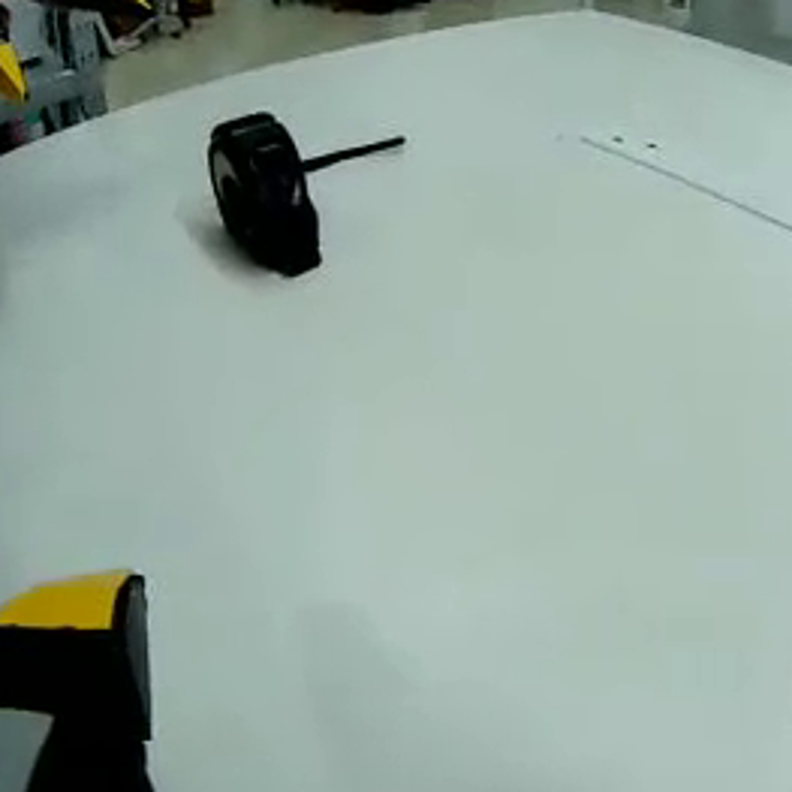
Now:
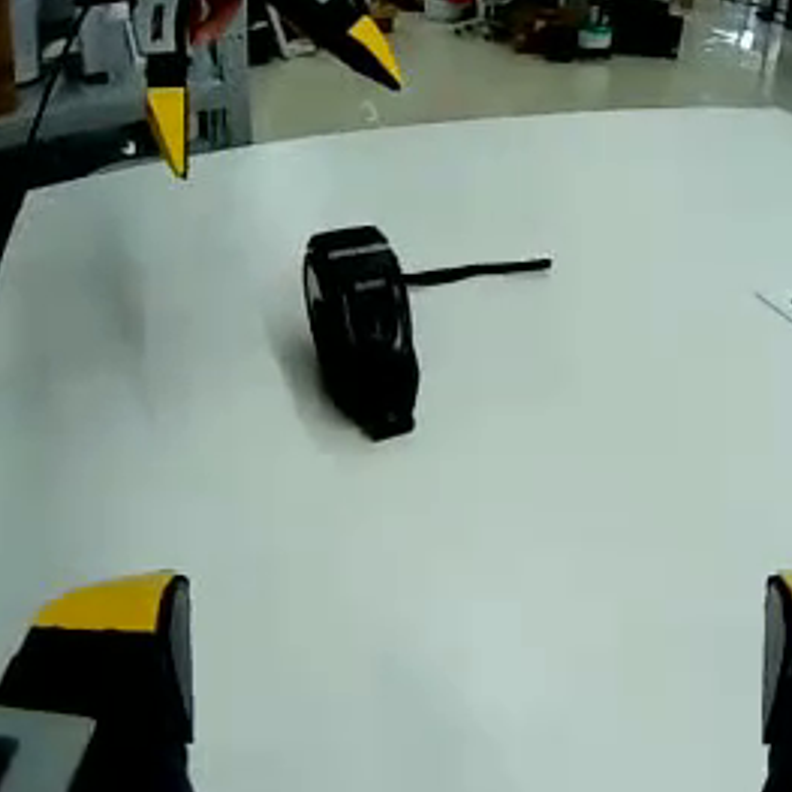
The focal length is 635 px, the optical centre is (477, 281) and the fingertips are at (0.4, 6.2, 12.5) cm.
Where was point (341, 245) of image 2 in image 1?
[240, 126]
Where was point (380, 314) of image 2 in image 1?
[282, 170]
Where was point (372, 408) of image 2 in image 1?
[283, 253]
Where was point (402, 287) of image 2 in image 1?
[294, 154]
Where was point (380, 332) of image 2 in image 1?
[285, 182]
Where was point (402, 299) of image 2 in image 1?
[296, 160]
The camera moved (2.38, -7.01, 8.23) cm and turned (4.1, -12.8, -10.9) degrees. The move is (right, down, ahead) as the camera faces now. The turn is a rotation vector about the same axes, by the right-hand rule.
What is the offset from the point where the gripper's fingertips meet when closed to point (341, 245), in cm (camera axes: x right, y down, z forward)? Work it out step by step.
Match in image 1: (240, 126)
Lens distortion: too large to triangulate
Estimated depth ≈ 31.7 cm
Right of the camera = (x - centre x) · depth / focal length = (341 - 477) · 31.7 / 635 = -6.8 cm
Down from the camera = (y - centre y) · depth / focal length = (245 - 281) · 31.7 / 635 = -1.8 cm
Offset = (right, down, depth) - fingertips = (-6.8, -1.8, 31.7) - (0.4, 6.2, 12.5) = (-7.2, -8.0, 19.2) cm
Is that point where the fingertips would close? no
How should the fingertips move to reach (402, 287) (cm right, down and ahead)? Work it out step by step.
Match in image 1: (294, 154)
Lens distortion: too large to triangulate
Estimated depth ≈ 31.6 cm
Right of the camera = (x - centre x) · depth / focal length = (402 - 477) · 31.6 / 635 = -3.7 cm
Down from the camera = (y - centre y) · depth / focal length = (287 - 281) · 31.6 / 635 = 0.3 cm
Offset = (right, down, depth) - fingertips = (-3.7, 0.3, 31.6) - (0.4, 6.2, 12.5) = (-4.1, -5.9, 19.1) cm
Is that point where the fingertips would close? no
